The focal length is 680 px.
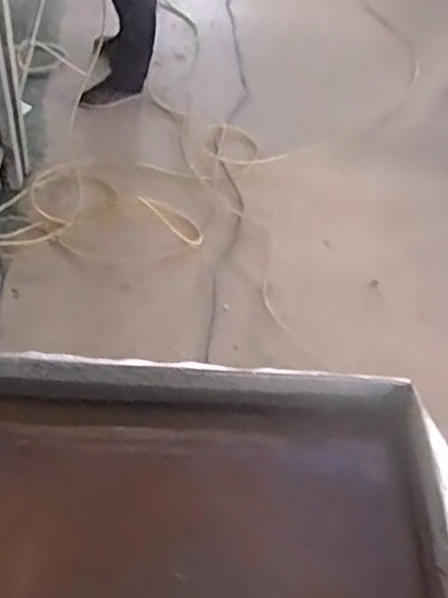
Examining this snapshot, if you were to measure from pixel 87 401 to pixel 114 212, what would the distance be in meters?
1.521

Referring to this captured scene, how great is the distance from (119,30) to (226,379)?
215.4 centimetres

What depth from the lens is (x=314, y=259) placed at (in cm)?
227.6

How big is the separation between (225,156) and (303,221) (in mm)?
446

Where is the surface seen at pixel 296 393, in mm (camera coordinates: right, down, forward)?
(94, 128, 914)

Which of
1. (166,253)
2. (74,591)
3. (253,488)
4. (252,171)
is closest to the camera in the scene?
(74,591)

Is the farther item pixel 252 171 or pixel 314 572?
pixel 252 171

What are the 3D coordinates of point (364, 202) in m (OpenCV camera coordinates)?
(0.475, -0.319, 2.536)

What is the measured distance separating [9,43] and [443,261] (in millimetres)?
1537

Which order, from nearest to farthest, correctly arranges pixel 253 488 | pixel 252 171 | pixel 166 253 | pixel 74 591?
pixel 74 591 → pixel 253 488 → pixel 166 253 → pixel 252 171

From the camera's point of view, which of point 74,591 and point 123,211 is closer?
point 74,591

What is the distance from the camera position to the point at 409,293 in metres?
2.239

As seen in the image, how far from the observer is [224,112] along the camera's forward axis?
9.212 ft

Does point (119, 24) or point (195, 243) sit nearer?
point (195, 243)

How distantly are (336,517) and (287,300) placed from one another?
1233 millimetres

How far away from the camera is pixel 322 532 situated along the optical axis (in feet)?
2.954

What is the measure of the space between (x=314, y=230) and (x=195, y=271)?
0.432 m

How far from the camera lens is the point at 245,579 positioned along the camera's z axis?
84.4 centimetres

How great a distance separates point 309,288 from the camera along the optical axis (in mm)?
2159

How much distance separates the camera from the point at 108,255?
7.389 ft

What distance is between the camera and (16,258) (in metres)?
2.120

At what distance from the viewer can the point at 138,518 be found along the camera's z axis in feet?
2.878

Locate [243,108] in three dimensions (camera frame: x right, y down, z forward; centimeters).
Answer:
(5.9, -72.1, 282.2)
